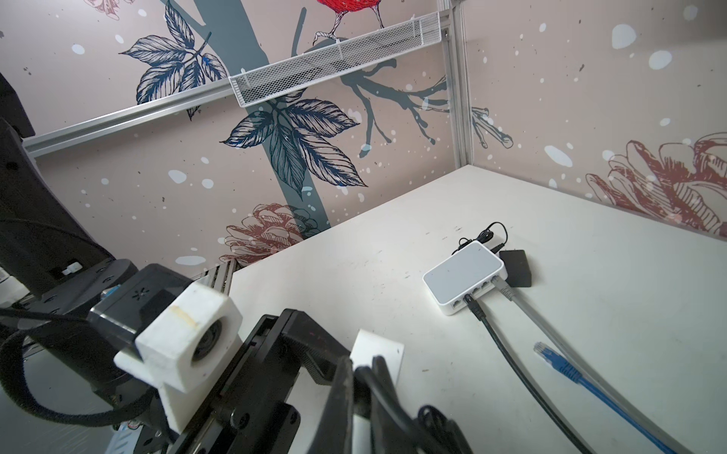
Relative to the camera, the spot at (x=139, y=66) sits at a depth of 50 cm.
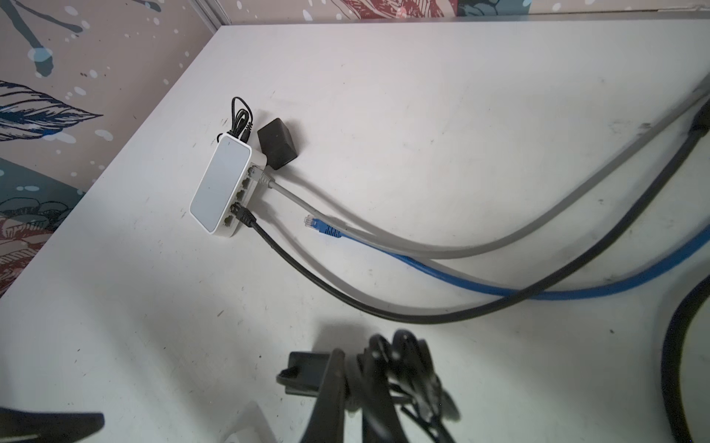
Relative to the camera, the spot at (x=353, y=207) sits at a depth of 26 cm.
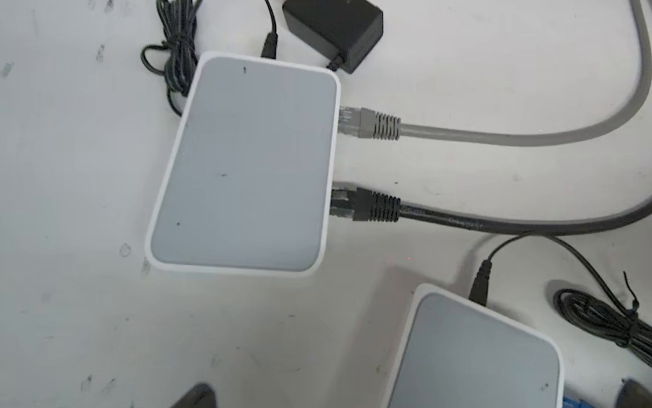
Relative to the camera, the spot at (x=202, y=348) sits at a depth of 19 cm.
